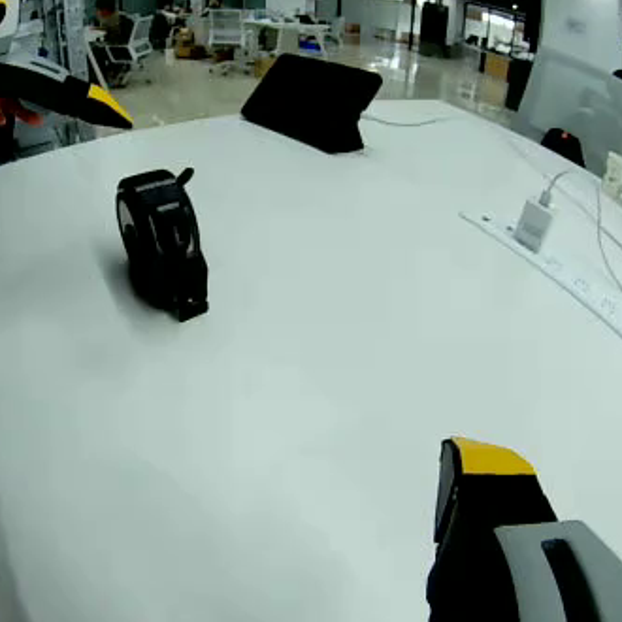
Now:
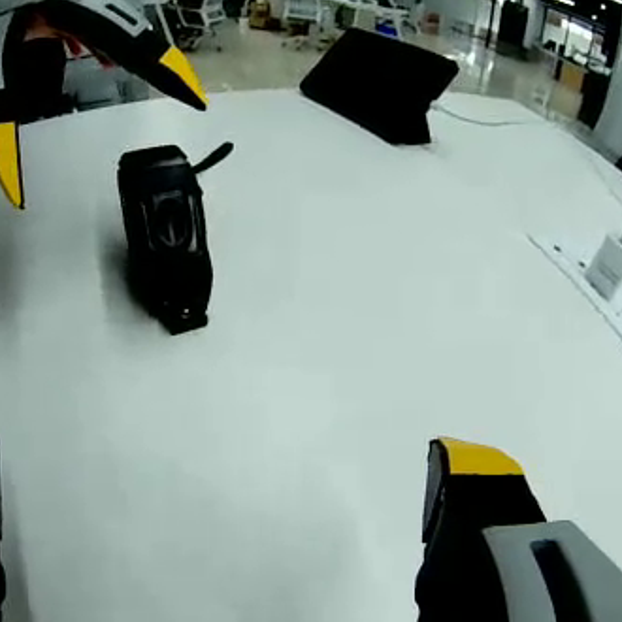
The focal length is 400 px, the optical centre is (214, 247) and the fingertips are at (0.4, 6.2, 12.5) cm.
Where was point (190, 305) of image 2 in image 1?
[194, 295]
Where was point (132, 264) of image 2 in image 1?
[134, 272]
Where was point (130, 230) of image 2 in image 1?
[131, 243]
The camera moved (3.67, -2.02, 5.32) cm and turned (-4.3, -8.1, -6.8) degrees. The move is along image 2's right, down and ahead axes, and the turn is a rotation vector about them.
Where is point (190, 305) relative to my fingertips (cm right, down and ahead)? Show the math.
Match in image 1: (194, 295)
Lens distortion: small
Corrected for the turn = (194, 295) rotated by (4.3, 8.1, 6.8) degrees = (247, 266)
Parallax in x = 247 − 190 = 57 px
Pixels from centre = 247 − 214 = 33 px
Depth = (focal length × move right − pixels from centre × move ahead) ÷ parallax = (400 × 3.67 − 33 × 5.32) ÷ 57 = (1468 − 175.56) ÷ 57 = 1292.44 ÷ 57 = 22.7 cm
Right of the camera = (x − centre x) × depth ÷ focal length = (190 − 214) × 22.7 ÷ 400 = -1.4 cm
Down from the camera = (y − centre y) × depth ÷ focal length = (305 − 247) × 22.7 ÷ 400 = 3.3 cm
Offset = (right, down, depth) − fingertips = (-1.4, 3.3, 22.7) − (0.4, 6.2, 12.5) = (-1.8, -2.9, 10.2) cm
Between the fingers? no
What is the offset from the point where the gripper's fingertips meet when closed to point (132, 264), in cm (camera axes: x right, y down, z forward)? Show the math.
Match in image 1: (134, 272)
Lens distortion: small
Corrected for the turn = (134, 272) rotated by (4.3, 8.1, 6.8) degrees = (191, 236)
Parallax in x = 191 − 132 = 59 px
Pixels from centre = 191 − 214 = -23 px
Depth = (focal length × move right − pixels from centre × move ahead) ÷ parallax = (400 × 3.67 − (-23) × 5.32) ÷ 59 = (1468 − (-122.36)) ÷ 59 = 1590.36 ÷ 59 = 27.0 cm
Right of the camera = (x − centre x) × depth ÷ focal length = (132 − 214) × 27.0 ÷ 400 = -5.5 cm
Down from the camera = (y − centre y) × depth ÷ focal length = (264 − 247) × 27.0 ÷ 400 = 1.1 cm
Offset = (right, down, depth) − fingertips = (-5.5, 1.1, 27.0) − (0.4, 6.2, 12.5) = (-5.9, -5.1, 14.5) cm
Between the fingers? no
